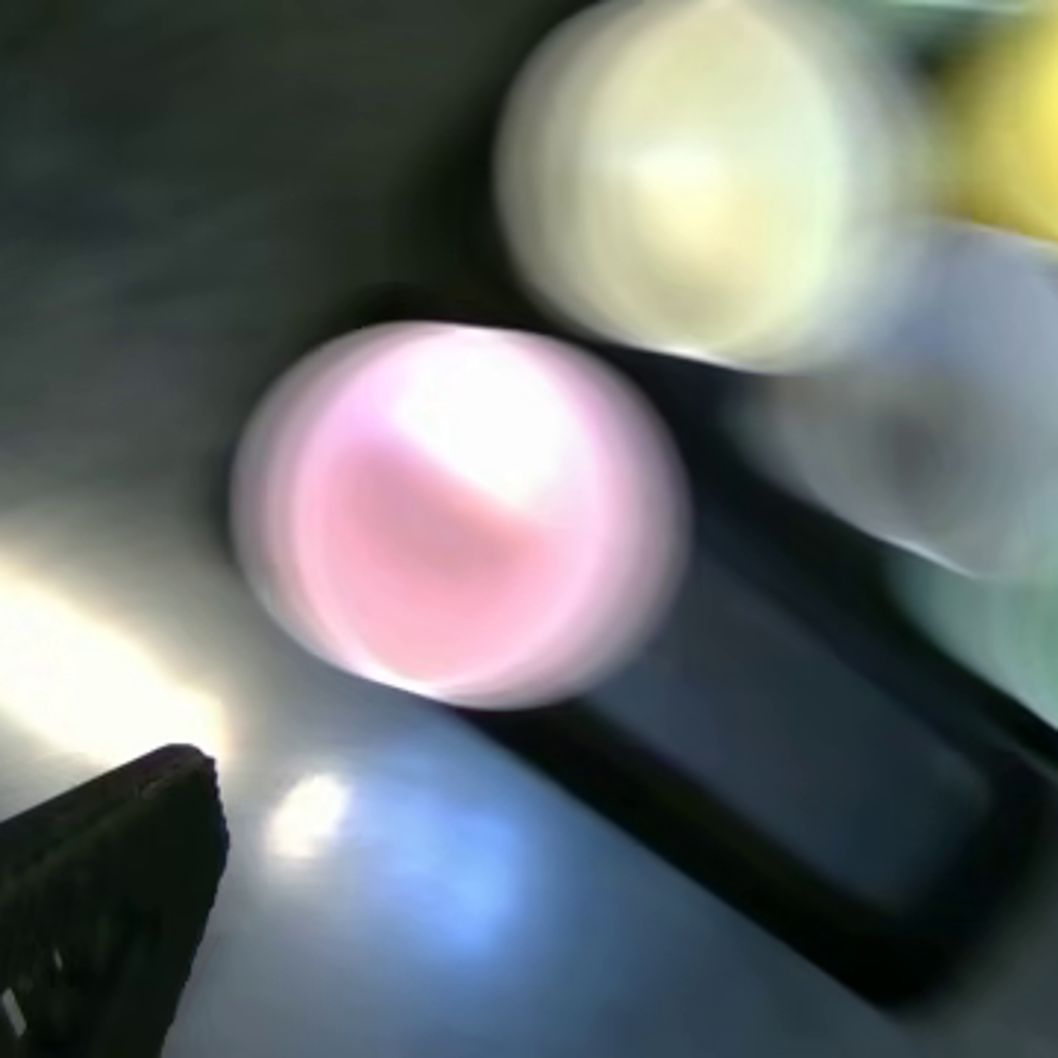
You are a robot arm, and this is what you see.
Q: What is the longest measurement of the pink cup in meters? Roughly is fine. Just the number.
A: 0.13
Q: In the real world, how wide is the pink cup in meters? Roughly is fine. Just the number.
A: 0.08
